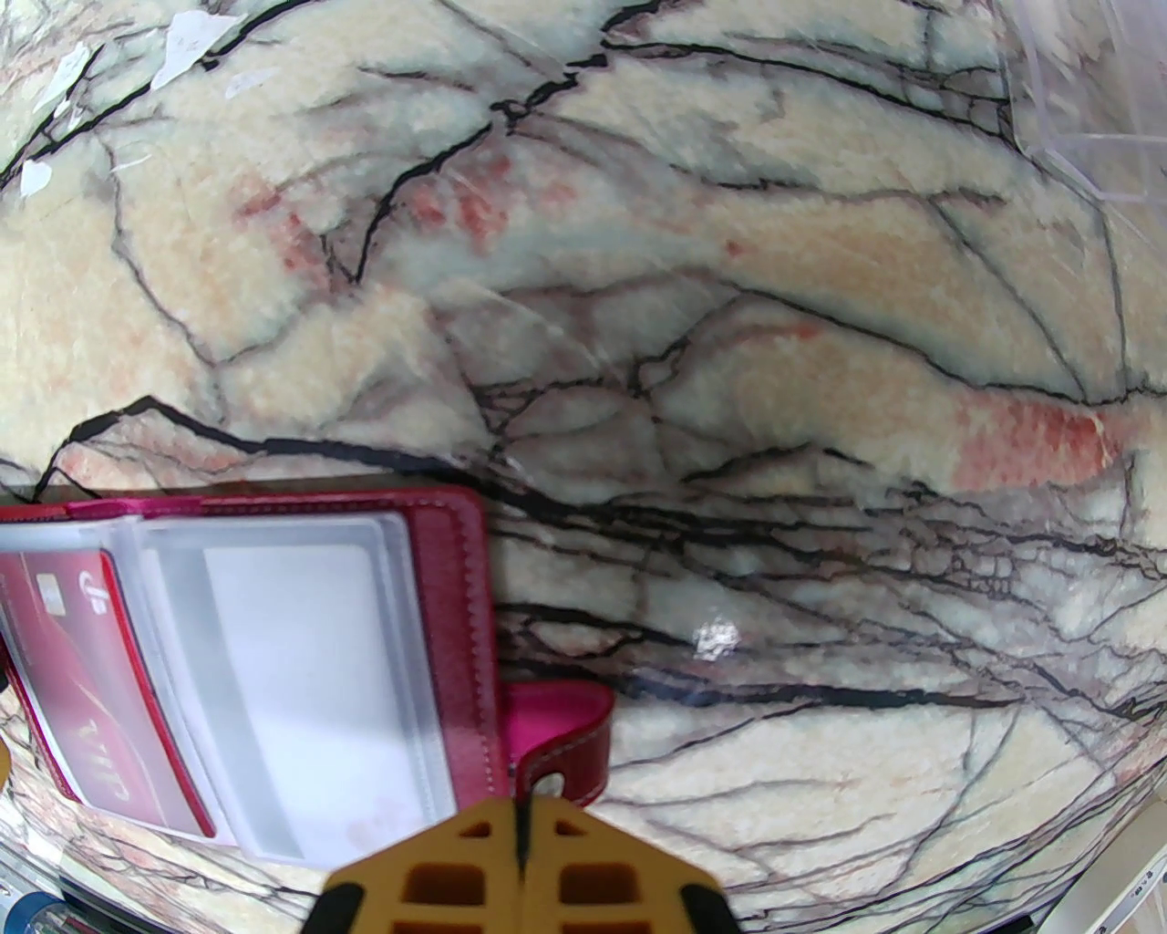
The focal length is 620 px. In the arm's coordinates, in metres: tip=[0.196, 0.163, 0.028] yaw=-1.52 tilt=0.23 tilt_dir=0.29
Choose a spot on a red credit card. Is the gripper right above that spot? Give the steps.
Red credit card: pixel (83, 672)
Where the gripper would land: (541, 758)
Offset right in the picture ≈ -0.117 m
Offset up in the picture ≈ -0.008 m (as if seen from straight overhead; perspective puts the point's pixel above the landing spot)
Picture right, in the arm's axes = (cos(yaw), sin(yaw)) = (cos(-1.52), sin(-1.52)) = (0.051, -0.999)
Picture up, in the arm's axes = (-sin(yaw), cos(yaw)) = (0.999, 0.051)
Move = offset right × picture right + offset up × picture up = -0.117 × (0.051, -0.999) + (-0.008) × (0.999, 0.051) = (-0.014, 0.116) m
New position = tip + move = (0.196, 0.163) + (-0.014, 0.116) = (0.182, 0.279) m
Length of the move = √((-0.014)² + 0.116²) = 0.117 m
Lined up (within 0.02 m)? 0.117 ≥ 0.02, so no
